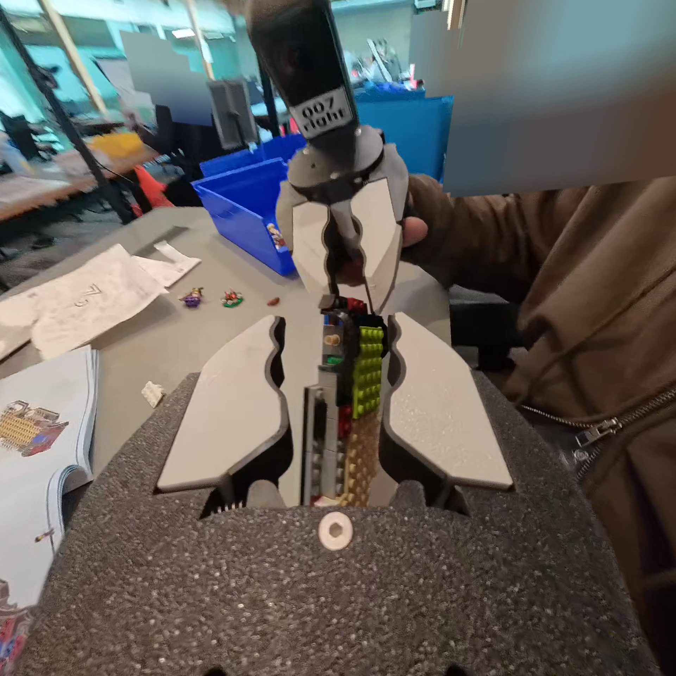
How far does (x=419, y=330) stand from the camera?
0.11 m

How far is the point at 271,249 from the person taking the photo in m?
0.44

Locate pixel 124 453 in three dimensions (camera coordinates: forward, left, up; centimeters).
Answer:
(6.7, 5.0, -2.7)

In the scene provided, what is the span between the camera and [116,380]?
33.7cm

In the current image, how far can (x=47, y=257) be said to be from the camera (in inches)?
104.67

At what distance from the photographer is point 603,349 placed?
205 mm

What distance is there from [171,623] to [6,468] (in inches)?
14.06

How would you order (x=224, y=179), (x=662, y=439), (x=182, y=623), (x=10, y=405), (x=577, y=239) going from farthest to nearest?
(x=224, y=179) → (x=10, y=405) → (x=577, y=239) → (x=662, y=439) → (x=182, y=623)

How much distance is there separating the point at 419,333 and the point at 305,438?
0.262ft

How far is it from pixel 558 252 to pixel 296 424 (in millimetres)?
301

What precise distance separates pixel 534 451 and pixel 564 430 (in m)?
0.20

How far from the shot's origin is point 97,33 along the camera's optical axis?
4360 millimetres

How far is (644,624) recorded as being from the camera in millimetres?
157

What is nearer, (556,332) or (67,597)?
(67,597)

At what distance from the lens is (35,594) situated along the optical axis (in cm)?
18.5

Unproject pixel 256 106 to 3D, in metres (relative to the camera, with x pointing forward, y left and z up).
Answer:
(3.087, 0.887, 2.516)

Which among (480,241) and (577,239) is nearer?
(577,239)
